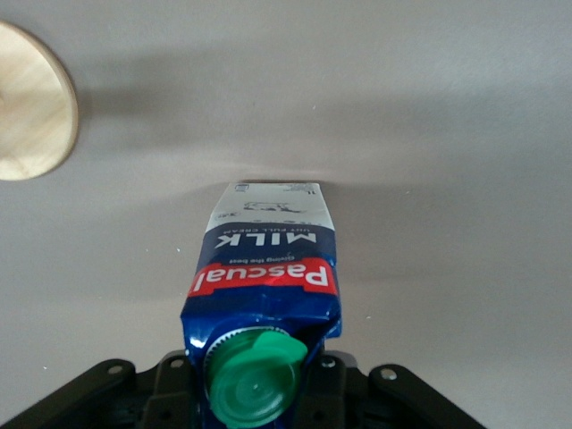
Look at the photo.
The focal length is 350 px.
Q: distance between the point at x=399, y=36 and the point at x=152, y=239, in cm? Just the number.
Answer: 27.2
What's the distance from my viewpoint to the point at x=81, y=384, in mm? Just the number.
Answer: 96
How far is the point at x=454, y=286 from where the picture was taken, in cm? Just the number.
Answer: 33.2
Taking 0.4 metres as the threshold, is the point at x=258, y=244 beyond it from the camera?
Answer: no
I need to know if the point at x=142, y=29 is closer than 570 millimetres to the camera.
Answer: yes
